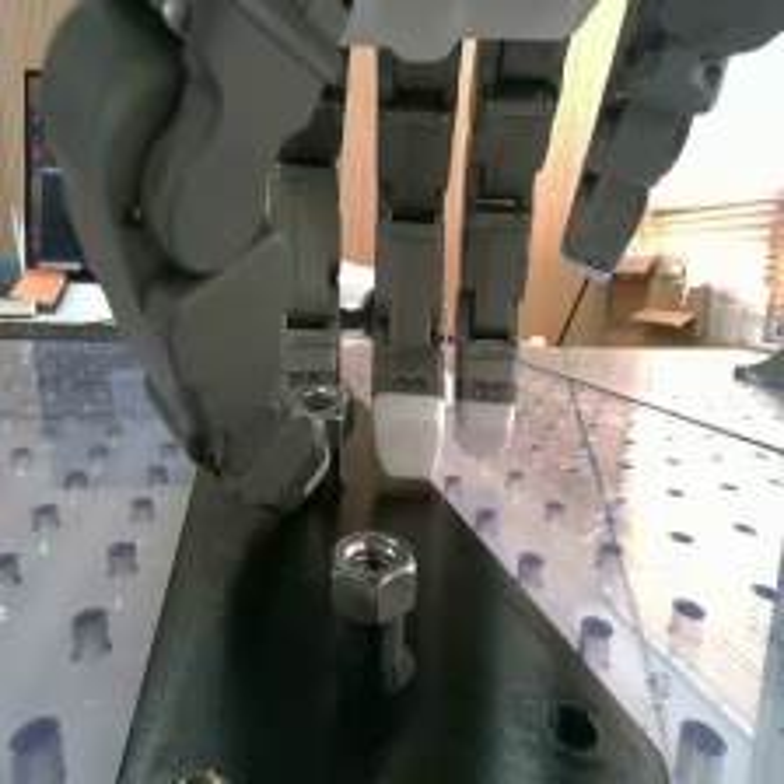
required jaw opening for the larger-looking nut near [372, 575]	1.2 centimeters
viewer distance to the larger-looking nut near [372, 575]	7.0 centimeters
